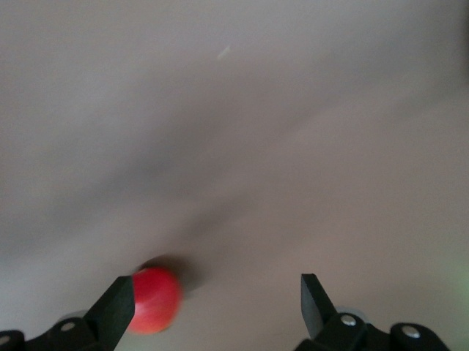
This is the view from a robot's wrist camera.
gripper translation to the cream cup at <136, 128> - Not in this picture
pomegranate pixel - <156, 300>
